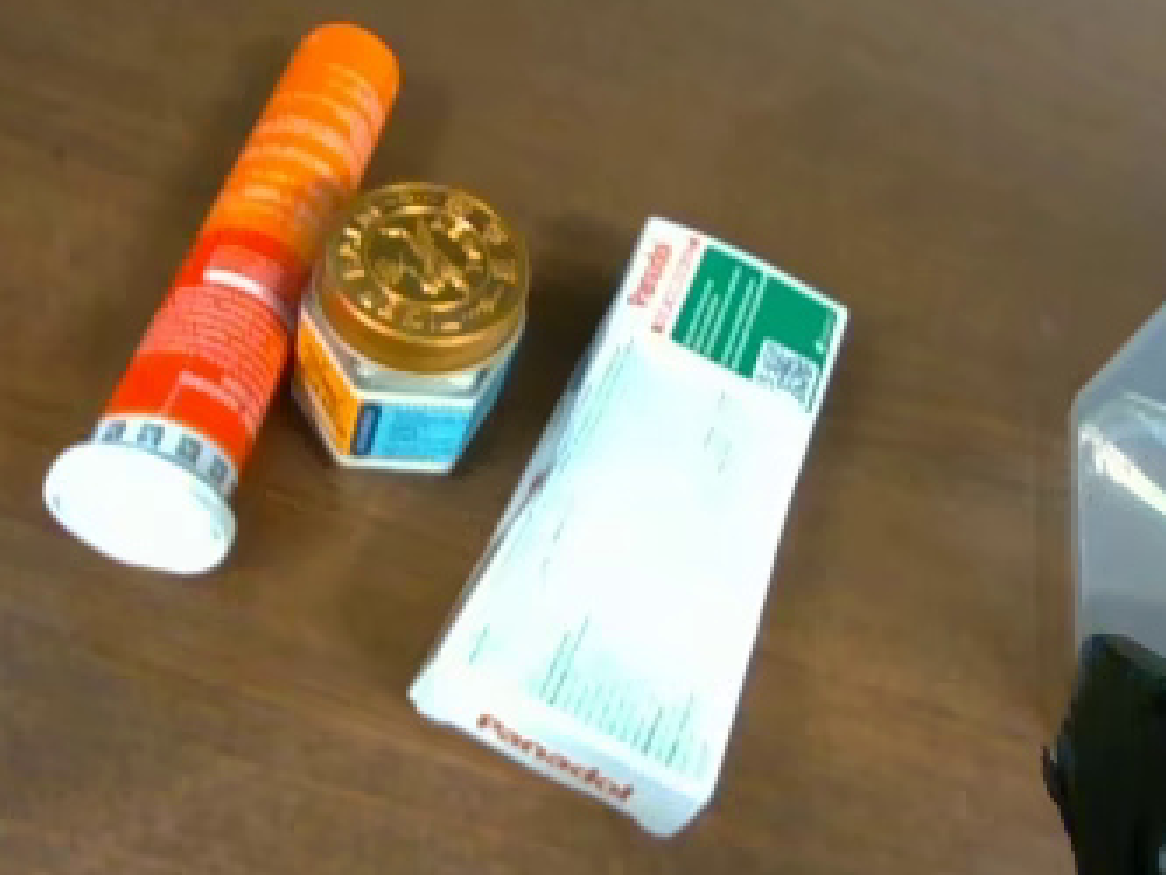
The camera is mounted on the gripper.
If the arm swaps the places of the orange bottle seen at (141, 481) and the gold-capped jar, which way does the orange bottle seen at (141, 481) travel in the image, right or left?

Right.

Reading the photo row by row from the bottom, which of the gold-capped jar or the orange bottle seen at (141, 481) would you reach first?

The orange bottle.

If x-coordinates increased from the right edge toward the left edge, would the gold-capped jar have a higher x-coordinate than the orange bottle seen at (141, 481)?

No.

